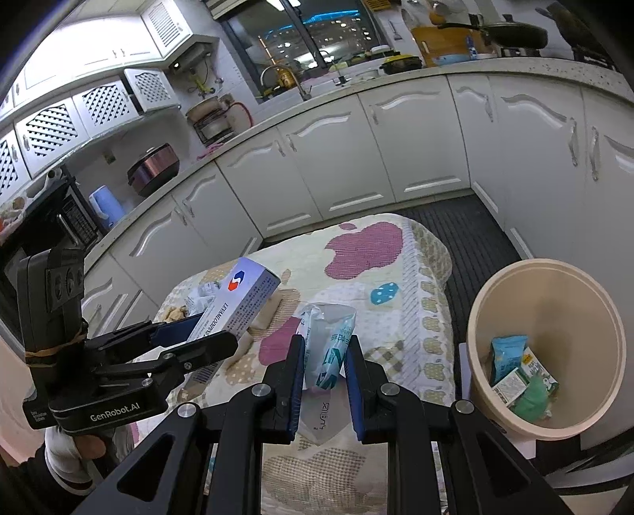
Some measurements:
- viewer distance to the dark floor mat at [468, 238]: 947 millimetres.
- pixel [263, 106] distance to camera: 1448 millimetres.
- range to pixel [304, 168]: 1261 millimetres.
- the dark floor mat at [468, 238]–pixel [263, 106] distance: 1632 millimetres.
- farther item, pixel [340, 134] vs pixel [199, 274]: Pixel [340, 134].
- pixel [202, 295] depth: 375 millimetres.
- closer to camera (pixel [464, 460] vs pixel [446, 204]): Pixel [464, 460].
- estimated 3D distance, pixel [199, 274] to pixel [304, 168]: 964 millimetres.
